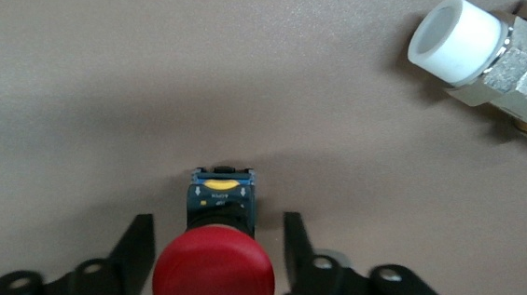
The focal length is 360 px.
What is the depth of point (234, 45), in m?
0.177
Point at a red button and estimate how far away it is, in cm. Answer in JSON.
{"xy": [214, 270], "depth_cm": 11.0}
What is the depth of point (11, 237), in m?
0.186
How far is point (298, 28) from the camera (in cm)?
17.7
